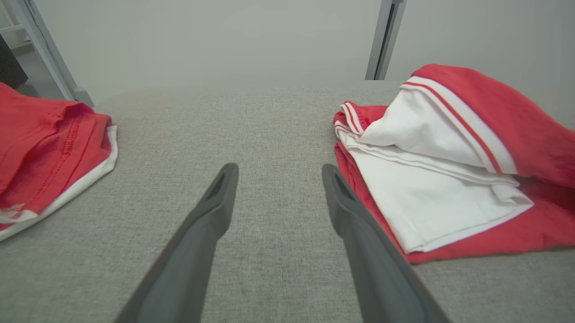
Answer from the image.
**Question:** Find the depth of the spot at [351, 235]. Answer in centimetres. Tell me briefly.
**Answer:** The spot at [351, 235] appears at a camera distance of 7.4 centimetres.

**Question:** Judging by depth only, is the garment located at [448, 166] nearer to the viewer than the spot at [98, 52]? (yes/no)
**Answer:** Yes

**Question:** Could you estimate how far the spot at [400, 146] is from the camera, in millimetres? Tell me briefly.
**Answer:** The camera sees the spot at [400, 146] at a depth of 186 millimetres.

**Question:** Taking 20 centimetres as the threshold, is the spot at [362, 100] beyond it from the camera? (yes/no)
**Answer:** Yes

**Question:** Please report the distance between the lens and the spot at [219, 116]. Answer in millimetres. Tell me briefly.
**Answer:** Looking through the camera, the spot at [219, 116] is about 292 millimetres away.

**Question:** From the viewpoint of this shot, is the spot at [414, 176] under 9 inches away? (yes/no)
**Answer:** Yes

